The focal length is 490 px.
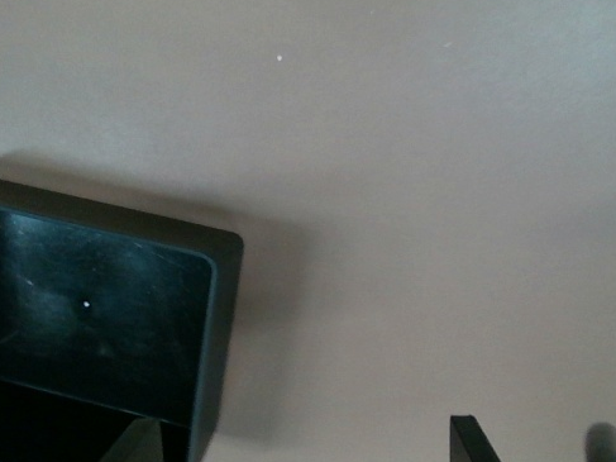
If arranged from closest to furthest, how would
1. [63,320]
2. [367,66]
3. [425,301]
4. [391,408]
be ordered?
[367,66]
[425,301]
[391,408]
[63,320]

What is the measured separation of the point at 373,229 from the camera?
1.447 ft

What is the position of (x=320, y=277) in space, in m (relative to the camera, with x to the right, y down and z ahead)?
(0.012, 0.044, 0.461)

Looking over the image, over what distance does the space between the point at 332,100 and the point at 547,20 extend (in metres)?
0.18

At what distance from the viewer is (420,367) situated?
1.516 ft

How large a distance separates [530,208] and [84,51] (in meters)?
0.42

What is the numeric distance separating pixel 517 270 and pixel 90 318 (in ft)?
1.37

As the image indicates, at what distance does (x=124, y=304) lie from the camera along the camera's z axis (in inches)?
19.32

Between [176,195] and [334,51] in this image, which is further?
[176,195]

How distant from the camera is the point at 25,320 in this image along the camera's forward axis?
0.52 m

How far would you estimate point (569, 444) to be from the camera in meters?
0.45

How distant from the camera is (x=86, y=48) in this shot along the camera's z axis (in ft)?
1.48

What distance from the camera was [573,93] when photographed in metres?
0.39

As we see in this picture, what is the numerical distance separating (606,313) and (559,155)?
150 millimetres

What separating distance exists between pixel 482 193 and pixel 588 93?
0.11m

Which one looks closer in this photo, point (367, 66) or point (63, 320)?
point (367, 66)

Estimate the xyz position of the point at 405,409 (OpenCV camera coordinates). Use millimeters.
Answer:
(97, 177, 475)

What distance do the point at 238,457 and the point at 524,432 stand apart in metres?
0.30

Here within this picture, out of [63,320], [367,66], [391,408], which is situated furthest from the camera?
[63,320]

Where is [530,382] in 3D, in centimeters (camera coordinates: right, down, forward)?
(21.1, 14.4, 44.5)

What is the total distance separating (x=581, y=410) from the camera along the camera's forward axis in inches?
17.37

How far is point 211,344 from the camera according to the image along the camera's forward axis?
39.3 centimetres

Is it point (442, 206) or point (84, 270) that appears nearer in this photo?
point (442, 206)
